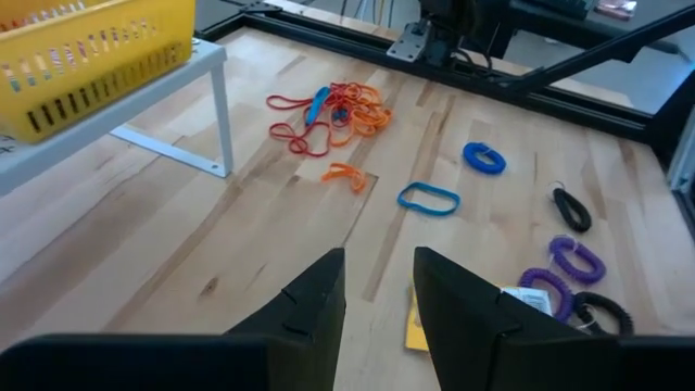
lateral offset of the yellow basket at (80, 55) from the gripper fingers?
Left 6.0 inches.

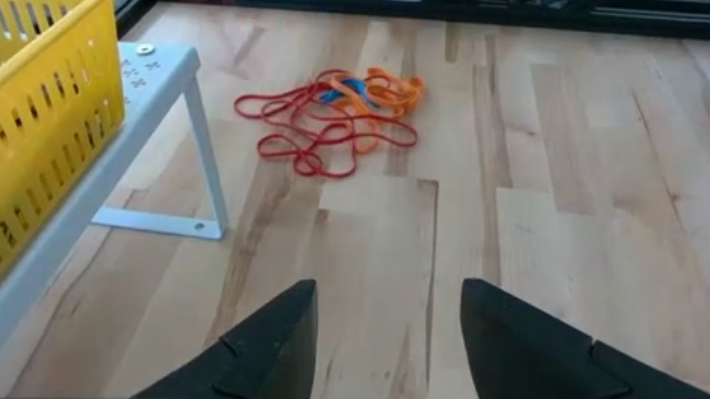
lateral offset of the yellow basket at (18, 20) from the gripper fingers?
Left 5.4 inches.

